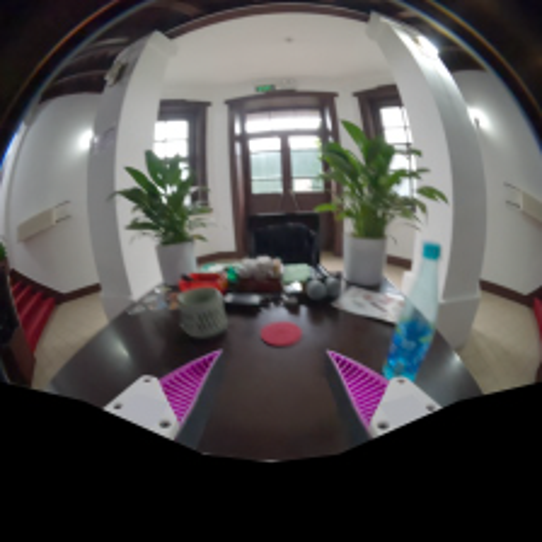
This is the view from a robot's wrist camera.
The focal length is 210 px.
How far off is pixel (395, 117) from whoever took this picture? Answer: 2207 millimeters.
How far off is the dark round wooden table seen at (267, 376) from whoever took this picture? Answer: 333 millimeters.
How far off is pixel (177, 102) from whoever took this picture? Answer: 2287 millimeters.
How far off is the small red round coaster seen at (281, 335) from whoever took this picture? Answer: 436 millimeters.
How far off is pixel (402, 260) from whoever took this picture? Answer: 2858 millimeters.
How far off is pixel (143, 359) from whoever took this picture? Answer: 362 millimeters.
